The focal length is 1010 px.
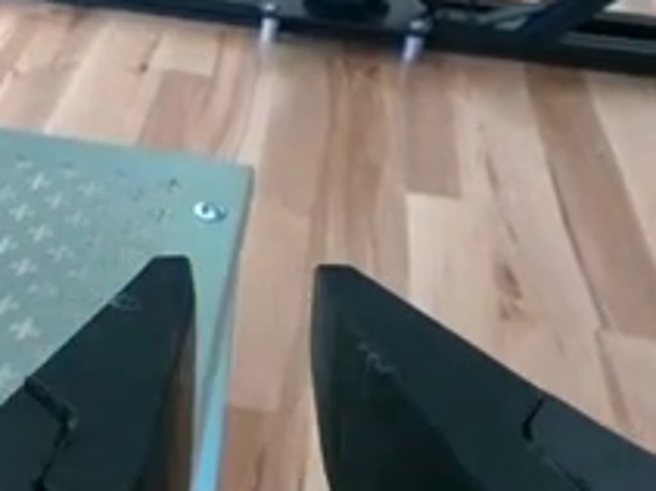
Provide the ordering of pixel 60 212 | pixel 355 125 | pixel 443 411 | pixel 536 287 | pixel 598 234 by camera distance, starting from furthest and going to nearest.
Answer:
pixel 355 125, pixel 598 234, pixel 536 287, pixel 60 212, pixel 443 411

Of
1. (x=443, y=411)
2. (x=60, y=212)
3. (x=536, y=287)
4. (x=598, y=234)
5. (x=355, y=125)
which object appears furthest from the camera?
(x=355, y=125)

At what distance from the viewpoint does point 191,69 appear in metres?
0.708

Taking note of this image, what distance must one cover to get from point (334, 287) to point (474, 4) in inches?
29.28

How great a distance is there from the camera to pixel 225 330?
0.900 feet

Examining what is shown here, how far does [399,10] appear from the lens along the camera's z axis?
0.783 m

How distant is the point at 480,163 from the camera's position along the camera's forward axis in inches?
25.67

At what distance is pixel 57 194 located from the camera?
29.0 cm

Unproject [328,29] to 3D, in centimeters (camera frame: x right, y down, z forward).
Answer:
(-0.1, -16.5, 76.7)

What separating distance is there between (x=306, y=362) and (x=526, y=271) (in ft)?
0.487

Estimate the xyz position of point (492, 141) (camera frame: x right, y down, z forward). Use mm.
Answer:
(104, -69, 677)

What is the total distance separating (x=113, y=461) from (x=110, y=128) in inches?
22.87

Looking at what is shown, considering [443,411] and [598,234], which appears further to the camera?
[598,234]

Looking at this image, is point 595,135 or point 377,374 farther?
point 595,135

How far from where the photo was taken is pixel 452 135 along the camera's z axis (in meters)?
0.678

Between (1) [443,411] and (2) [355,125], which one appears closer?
(1) [443,411]

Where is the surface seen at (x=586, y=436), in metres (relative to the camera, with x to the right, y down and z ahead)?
(0.017, 0.013, 0.074)

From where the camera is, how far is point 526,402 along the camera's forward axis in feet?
0.256

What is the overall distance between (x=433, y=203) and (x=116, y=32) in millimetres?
291

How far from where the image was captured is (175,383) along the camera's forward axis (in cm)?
7.8

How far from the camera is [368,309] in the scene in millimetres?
95

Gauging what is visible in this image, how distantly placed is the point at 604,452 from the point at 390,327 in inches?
0.95

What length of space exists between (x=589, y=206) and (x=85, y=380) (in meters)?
0.578
